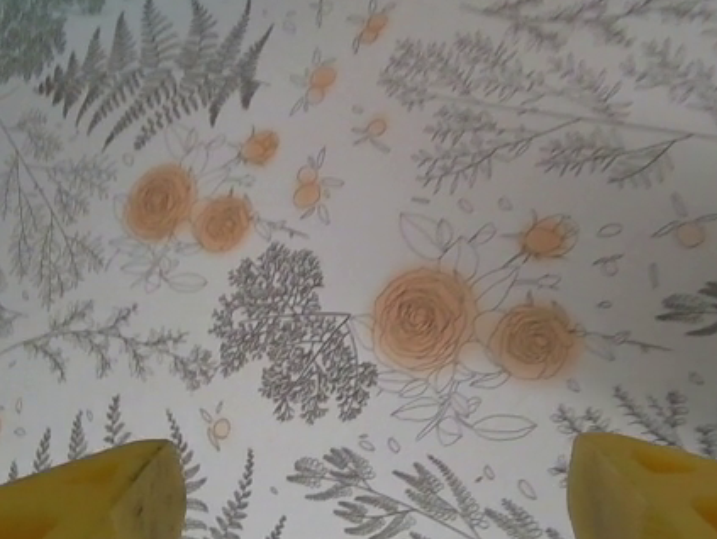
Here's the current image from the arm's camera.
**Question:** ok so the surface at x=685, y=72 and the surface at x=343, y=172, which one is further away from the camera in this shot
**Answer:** surface at x=343, y=172

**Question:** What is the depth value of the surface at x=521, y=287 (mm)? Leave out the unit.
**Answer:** 240

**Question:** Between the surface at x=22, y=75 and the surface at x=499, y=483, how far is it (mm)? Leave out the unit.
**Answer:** 358

